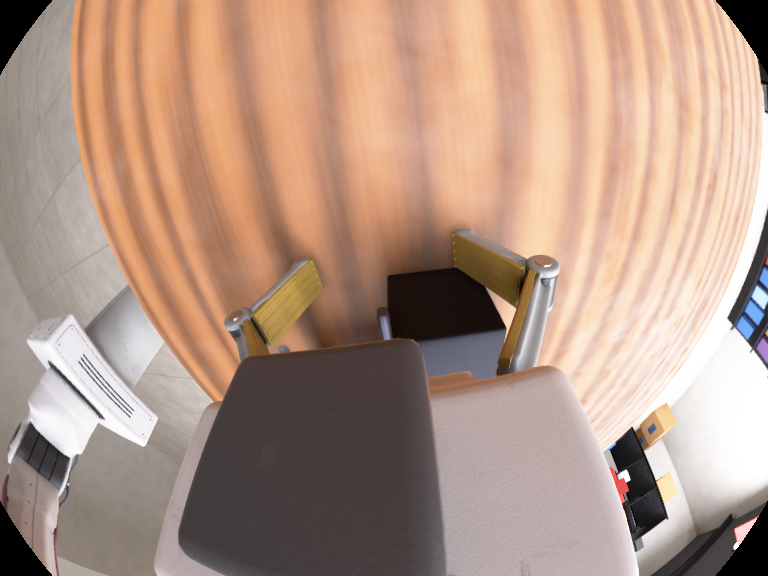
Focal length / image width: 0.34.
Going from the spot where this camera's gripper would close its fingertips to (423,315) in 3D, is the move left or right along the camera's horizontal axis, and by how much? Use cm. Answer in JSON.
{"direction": "right", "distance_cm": 2.1}

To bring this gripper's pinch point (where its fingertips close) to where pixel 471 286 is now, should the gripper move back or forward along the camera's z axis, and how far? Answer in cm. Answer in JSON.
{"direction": "back", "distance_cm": 2.0}

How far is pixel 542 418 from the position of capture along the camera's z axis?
0.04m

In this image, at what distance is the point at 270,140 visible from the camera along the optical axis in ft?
0.42

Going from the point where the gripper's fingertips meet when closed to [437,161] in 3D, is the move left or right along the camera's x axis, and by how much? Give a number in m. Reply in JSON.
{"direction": "right", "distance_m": 0.030}

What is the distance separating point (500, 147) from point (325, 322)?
173mm

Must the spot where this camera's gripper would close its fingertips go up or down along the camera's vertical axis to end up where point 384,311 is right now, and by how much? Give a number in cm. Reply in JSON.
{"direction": "down", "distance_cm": 2.9}

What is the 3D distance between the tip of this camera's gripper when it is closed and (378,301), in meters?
0.03

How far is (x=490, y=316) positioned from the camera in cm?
12.8

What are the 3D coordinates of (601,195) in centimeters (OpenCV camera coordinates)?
(15.8, -6.7, 13.8)

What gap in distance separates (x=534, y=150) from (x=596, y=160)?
5.4cm

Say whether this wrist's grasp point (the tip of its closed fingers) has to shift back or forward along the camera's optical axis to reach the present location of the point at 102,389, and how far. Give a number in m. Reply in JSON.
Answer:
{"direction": "forward", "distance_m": 0.069}

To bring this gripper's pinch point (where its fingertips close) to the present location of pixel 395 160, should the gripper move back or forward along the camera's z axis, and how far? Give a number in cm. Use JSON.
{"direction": "back", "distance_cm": 3.6}

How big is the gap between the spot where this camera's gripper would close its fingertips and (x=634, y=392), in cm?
54.2

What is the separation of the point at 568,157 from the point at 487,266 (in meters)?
0.10

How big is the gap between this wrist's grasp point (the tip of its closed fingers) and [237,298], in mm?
122

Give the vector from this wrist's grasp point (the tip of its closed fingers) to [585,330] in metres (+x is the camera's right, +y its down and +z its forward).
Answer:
(0.203, 0.062, 0.039)

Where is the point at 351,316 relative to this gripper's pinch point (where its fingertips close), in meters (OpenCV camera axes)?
(-0.025, 0.041, 0.026)

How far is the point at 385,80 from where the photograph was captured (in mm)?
110

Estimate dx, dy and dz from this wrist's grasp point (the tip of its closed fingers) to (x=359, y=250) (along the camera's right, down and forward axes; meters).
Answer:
(-0.016, -0.005, -0.004)
